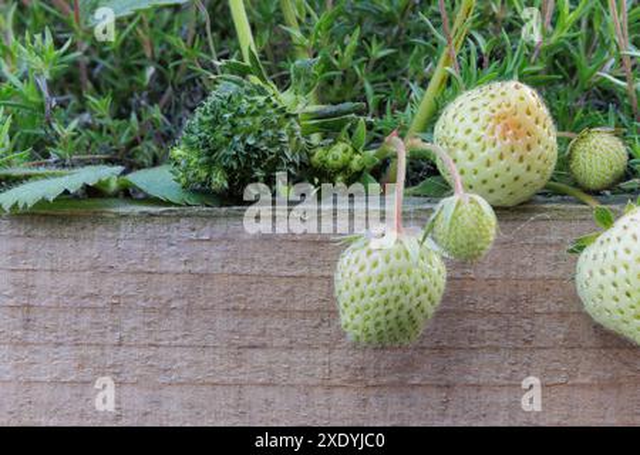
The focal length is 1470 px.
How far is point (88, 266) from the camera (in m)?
0.36
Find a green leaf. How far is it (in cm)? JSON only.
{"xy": [167, 186], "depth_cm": 37.7}
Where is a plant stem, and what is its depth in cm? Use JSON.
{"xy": [398, 178], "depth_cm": 33.4}
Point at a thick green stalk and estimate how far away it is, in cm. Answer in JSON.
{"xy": [572, 194], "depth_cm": 37.6}
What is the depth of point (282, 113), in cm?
36.7
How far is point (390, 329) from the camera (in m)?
0.34
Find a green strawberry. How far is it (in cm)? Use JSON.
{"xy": [499, 141], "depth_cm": 34.4}
